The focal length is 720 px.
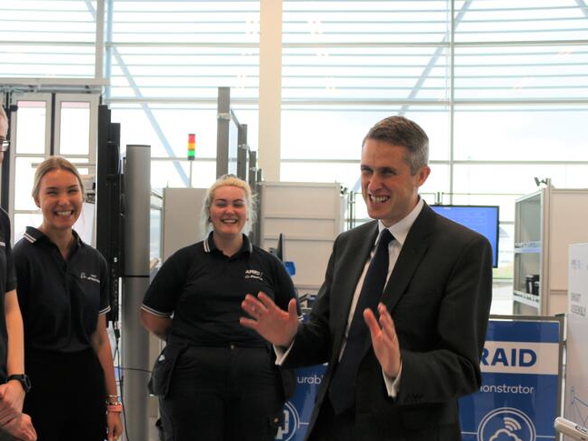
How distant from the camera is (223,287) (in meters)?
3.08

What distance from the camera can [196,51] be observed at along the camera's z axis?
11.1 m

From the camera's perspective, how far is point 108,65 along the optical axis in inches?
430

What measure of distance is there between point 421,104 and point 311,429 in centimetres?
970

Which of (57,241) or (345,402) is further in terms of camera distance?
(57,241)

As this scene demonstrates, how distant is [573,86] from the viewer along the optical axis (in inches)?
433

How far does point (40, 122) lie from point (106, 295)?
8.01 metres

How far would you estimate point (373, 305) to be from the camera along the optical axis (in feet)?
6.24

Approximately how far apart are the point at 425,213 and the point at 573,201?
234 inches

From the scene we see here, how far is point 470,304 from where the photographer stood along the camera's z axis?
1.79m

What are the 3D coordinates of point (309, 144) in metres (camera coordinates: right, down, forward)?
(0.22, -1.14, 11.02)

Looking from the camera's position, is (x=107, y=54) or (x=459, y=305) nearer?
(x=459, y=305)

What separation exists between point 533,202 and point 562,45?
412cm

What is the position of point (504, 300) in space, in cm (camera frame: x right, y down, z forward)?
(315, 121, 1116)

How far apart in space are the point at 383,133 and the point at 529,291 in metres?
6.33

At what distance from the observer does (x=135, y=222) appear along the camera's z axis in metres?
3.81

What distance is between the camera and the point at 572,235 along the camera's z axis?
735cm

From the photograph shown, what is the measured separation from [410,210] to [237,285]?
1289mm

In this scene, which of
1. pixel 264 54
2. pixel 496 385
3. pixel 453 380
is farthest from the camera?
pixel 264 54

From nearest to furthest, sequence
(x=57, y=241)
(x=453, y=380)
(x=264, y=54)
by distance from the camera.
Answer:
(x=453, y=380)
(x=57, y=241)
(x=264, y=54)

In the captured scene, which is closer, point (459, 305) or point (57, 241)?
point (459, 305)

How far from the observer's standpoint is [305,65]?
36.7 ft

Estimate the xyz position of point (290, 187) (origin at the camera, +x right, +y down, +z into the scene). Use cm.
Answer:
(-4, -33, 733)
